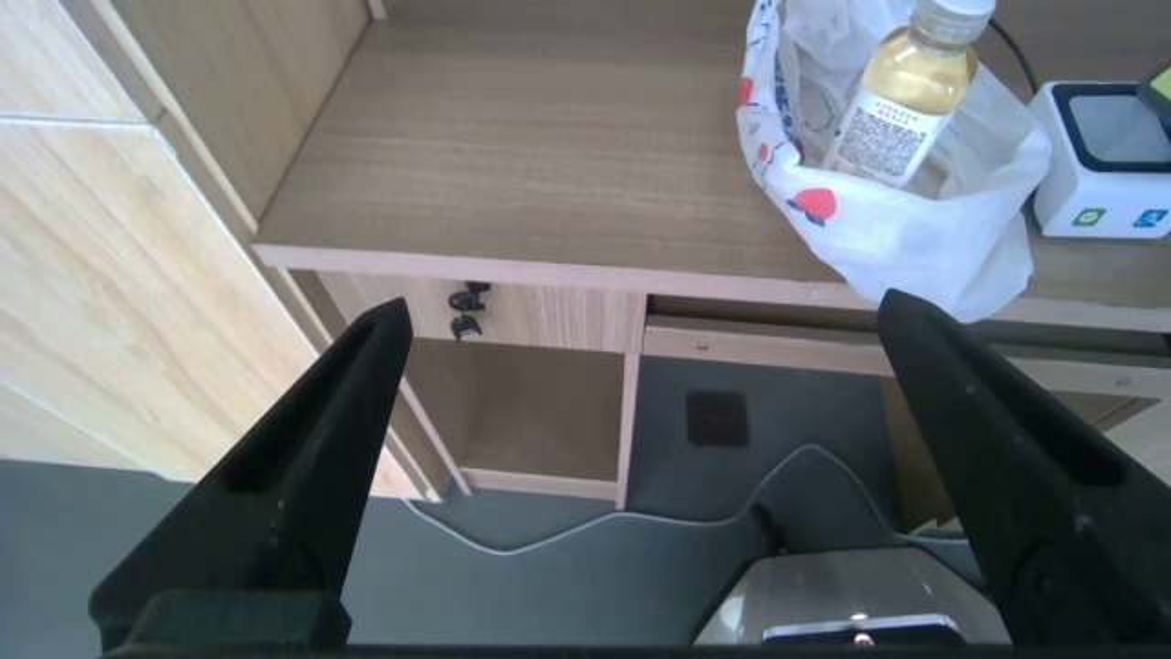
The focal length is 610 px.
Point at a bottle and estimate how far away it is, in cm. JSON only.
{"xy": [921, 70], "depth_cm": 36.5}
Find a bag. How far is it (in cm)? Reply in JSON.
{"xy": [928, 238], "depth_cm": 39.5}
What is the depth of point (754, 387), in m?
1.219
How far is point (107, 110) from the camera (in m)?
0.386
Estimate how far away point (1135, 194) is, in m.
0.447
